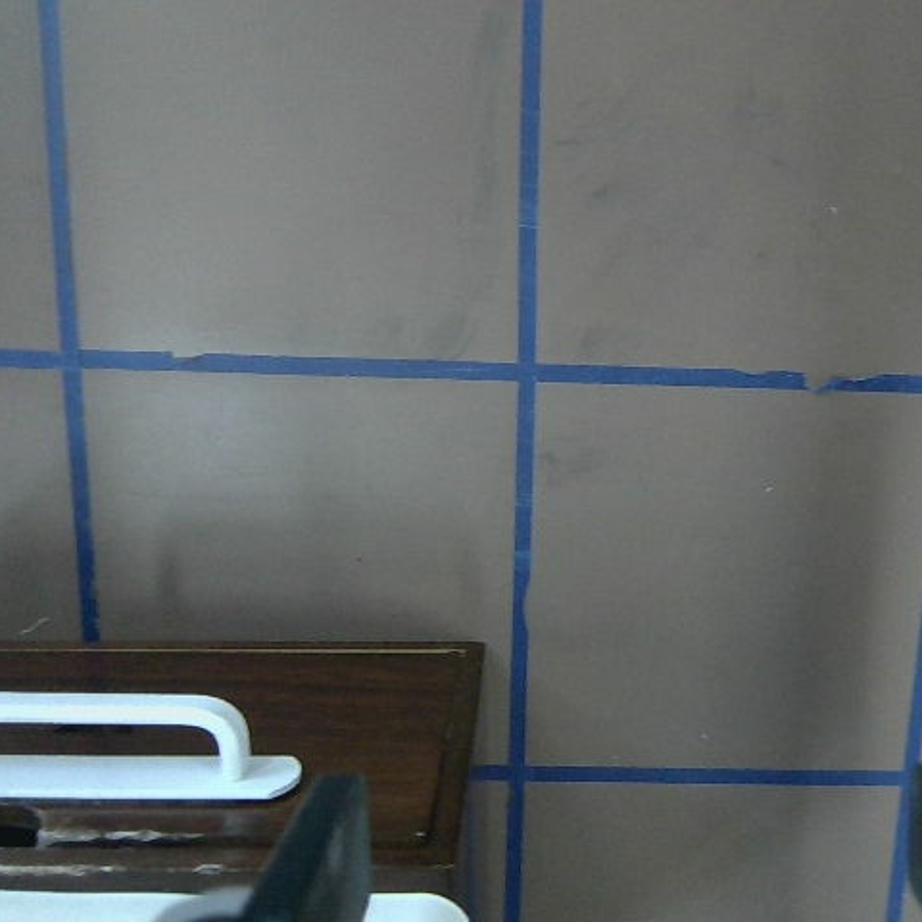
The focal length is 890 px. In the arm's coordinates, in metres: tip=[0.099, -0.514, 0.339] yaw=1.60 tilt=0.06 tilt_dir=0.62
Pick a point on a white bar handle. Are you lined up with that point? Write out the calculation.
White bar handle: pixel (204, 711)
Spot straight below the gripper: (568, 480)
Error right in the picture ≈ -0.148 m
Error up in the picture ≈ -0.062 m
Picture right, in the arm's axes = (cos(yaw), sin(yaw)) = (cos(1.60), sin(1.60)) = (-0.029, 1.000)
Picture up, in the arm's axes = (-sin(yaw), cos(yaw)) = (-1.000, -0.029)
Move = error right × picture right + error up × picture up = -0.148 × (-0.029, 1.000) + (-0.062) × (-1.000, -0.029) = (0.066, -0.146) m
New position = tip + move = (0.099, -0.514) + (0.066, -0.146) = (0.165, -0.660) m
Distance to move = √(0.066² + (-0.146)²) = 0.160 m
Lined up (within 0.02 m)? 0.160 ≥ 0.02, so no
